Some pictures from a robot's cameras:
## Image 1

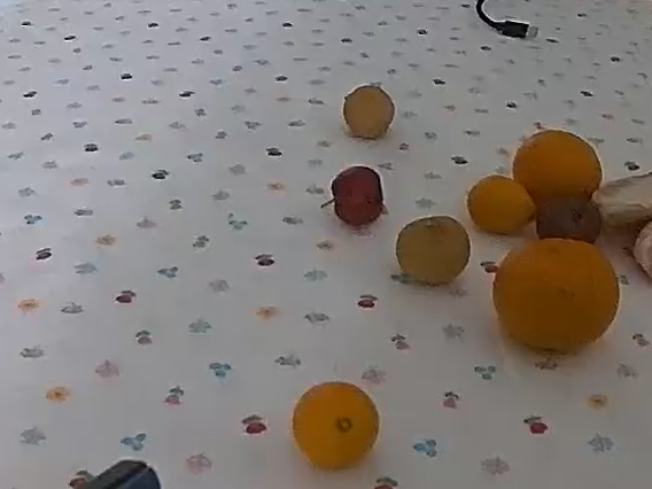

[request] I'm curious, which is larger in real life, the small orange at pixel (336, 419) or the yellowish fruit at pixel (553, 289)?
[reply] yellowish fruit
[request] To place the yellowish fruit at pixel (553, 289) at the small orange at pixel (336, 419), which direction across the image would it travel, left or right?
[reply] left
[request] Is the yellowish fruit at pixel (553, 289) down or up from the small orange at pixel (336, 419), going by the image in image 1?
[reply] up
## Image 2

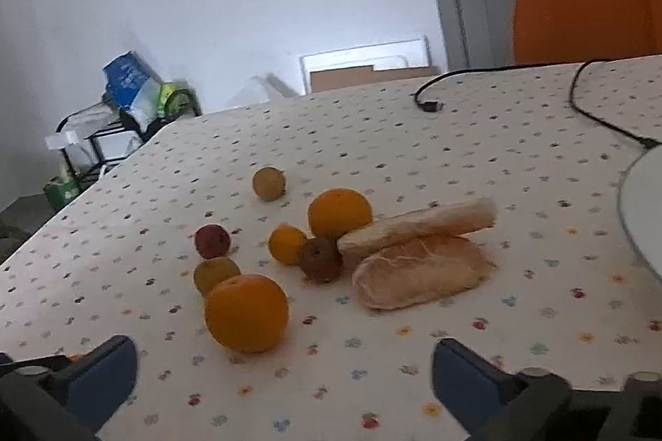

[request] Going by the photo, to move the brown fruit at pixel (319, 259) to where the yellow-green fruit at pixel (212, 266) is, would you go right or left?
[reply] left
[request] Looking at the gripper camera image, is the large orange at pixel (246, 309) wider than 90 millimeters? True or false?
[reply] False
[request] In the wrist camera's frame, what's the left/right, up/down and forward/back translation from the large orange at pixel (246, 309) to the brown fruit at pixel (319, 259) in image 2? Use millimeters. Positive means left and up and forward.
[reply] [-37, 21, 42]
